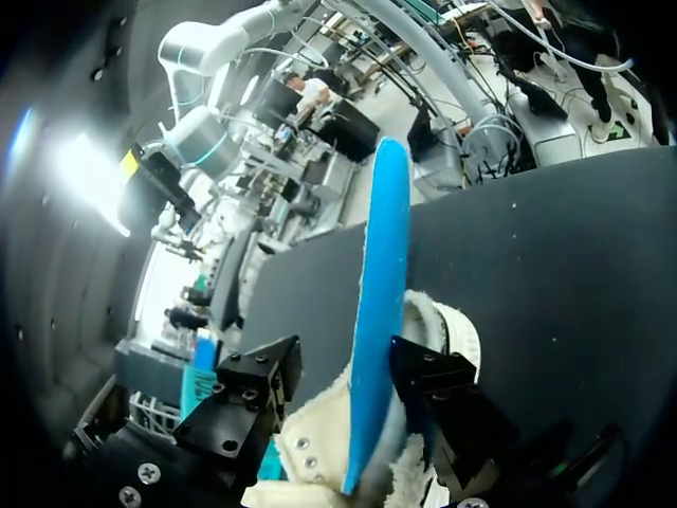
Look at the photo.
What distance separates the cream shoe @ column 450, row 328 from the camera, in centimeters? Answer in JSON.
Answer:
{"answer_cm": 12.5}
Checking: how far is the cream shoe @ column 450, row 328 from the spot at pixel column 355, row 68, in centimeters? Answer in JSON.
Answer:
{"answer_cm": 438.2}
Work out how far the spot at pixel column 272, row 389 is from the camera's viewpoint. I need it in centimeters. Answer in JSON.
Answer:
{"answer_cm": 7.2}
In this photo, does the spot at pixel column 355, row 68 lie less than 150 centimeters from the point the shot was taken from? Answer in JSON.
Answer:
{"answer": false}
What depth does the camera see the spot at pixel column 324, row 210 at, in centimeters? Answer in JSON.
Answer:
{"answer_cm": 213.1}
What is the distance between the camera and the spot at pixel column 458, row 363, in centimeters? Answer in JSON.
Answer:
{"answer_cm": 7.5}
